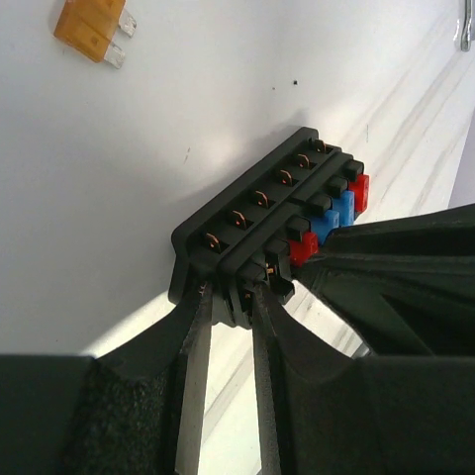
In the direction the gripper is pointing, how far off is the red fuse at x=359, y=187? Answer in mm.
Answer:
53 millimeters
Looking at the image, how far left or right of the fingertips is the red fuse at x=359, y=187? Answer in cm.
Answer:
right 6.7 centimeters
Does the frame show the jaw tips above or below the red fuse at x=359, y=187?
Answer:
below
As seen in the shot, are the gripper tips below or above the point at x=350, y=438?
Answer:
above
